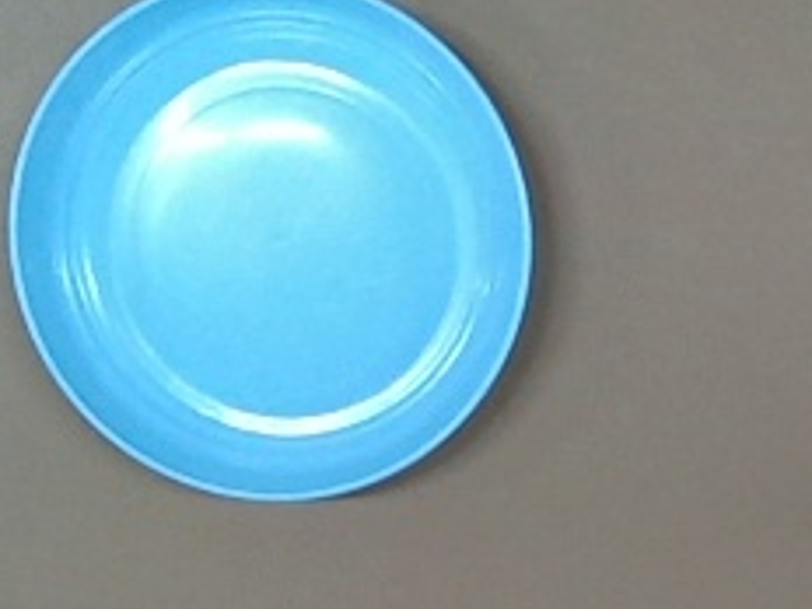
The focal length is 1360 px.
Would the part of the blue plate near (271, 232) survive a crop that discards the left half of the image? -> no
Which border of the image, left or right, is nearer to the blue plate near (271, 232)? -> left
